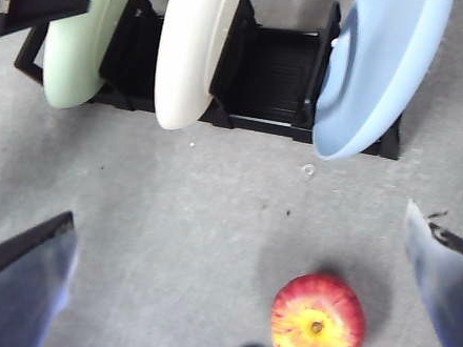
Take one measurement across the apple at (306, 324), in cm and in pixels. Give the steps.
True size ≈ 6.6 cm
Endpoints: (272, 324), (364, 324)
Size in the image = 364 - 272 = 92 px
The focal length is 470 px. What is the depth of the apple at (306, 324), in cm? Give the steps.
Depth = focal length × true size / size in the image = 470 × 6.6 / 92 = 33.7 cm
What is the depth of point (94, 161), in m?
0.526
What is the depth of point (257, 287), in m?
0.422
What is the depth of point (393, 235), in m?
0.404
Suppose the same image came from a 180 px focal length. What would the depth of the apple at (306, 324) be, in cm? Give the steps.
Depth = focal length × true size / size in the image = 180 × 6.6 / 92 = 12.9 cm
